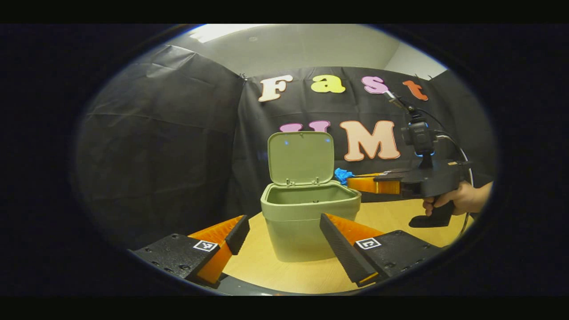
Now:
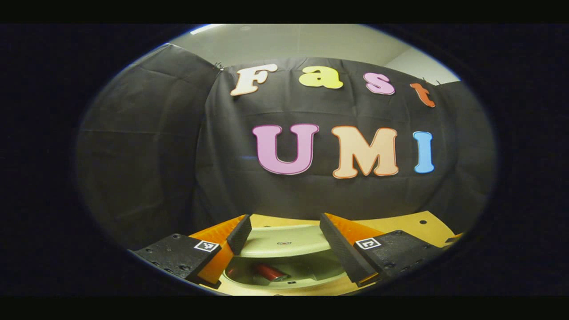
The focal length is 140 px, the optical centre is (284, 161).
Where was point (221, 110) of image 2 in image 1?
[251, 113]
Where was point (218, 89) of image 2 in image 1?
[246, 96]
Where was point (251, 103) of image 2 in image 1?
[276, 107]
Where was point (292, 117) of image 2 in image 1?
[309, 116]
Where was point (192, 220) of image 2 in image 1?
[225, 203]
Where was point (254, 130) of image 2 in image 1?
[281, 128]
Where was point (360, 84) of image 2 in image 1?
[359, 87]
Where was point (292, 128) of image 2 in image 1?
[310, 124]
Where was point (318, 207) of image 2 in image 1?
hidden
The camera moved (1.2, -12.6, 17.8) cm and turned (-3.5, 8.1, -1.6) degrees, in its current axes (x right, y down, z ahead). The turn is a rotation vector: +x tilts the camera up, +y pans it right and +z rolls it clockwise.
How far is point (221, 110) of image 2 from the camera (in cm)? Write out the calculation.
In image 1: (251, 113)
Lens distortion: too large to triangulate
Depth by eye ≈ 71.3 cm
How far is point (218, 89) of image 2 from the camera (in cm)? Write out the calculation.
In image 1: (246, 96)
Lens distortion: too large to triangulate
Depth by eye ≈ 71.3 cm
